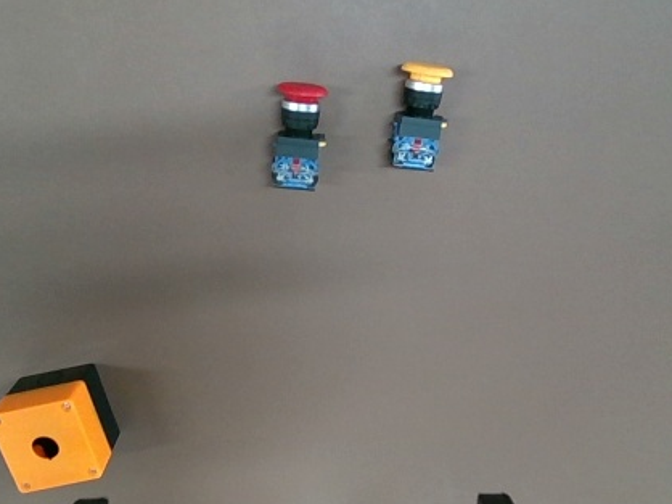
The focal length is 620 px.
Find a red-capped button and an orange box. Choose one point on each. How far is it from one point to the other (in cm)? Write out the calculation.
Red-capped button: at (304, 92), depth ≈ 45.5 cm
Orange box: at (53, 430), depth ≈ 50.0 cm
Gap in the image plane ≈ 33.0 cm
Depth gap = 50.0 - 45.5 = 4.5 cm
Total distance = √(gap in the image plane² + depth gap²) = √(33.0² + 4.5²) = 33.3 cm
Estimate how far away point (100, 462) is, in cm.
51.7
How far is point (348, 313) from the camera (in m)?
0.55
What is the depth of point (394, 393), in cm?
57.8
